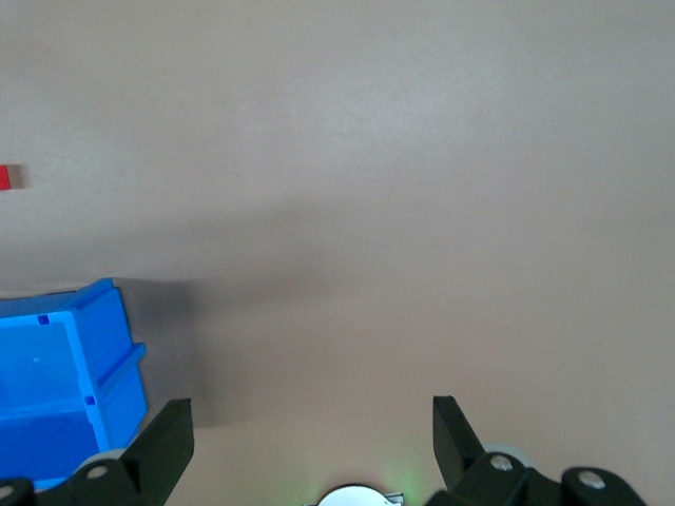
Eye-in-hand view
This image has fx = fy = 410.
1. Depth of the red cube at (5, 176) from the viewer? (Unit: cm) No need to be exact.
Looks like 59cm.
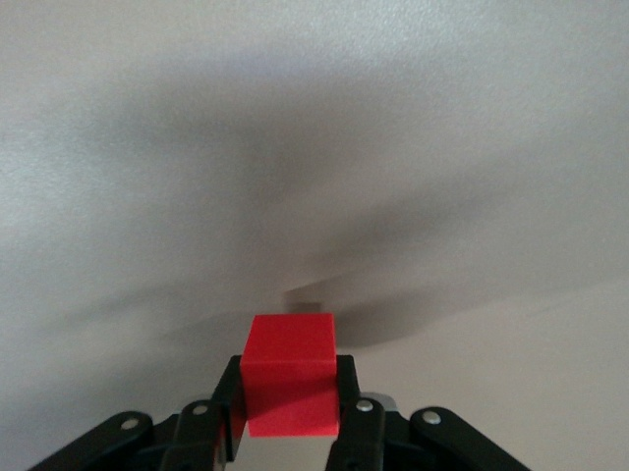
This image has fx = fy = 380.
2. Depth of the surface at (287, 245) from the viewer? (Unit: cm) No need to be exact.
Looks like 17cm.
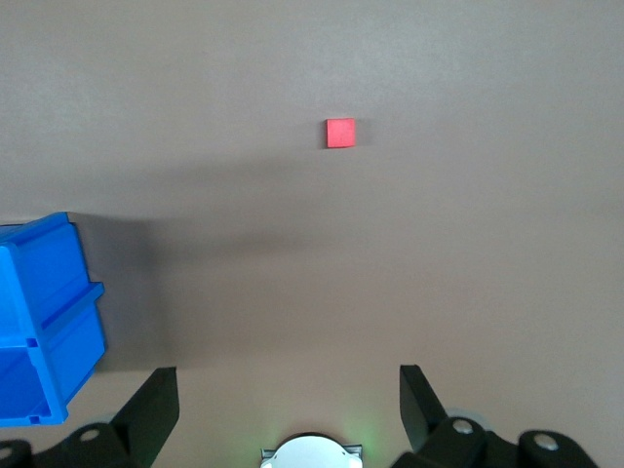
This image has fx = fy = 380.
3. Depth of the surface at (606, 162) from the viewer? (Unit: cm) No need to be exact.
Looks like 53cm.
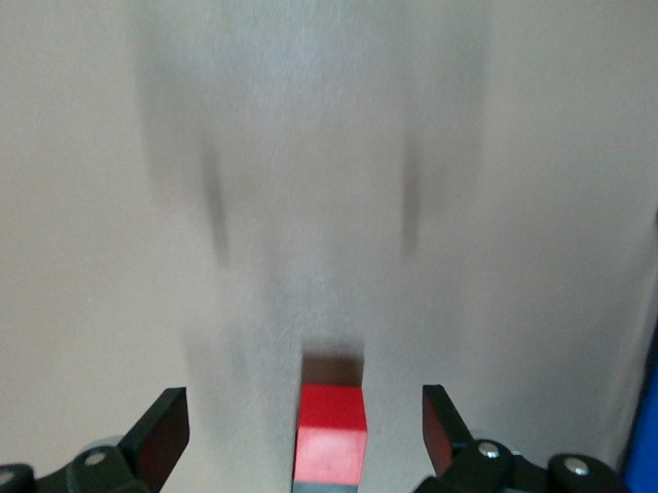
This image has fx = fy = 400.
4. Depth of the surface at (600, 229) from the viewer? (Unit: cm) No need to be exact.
Looks like 21cm.
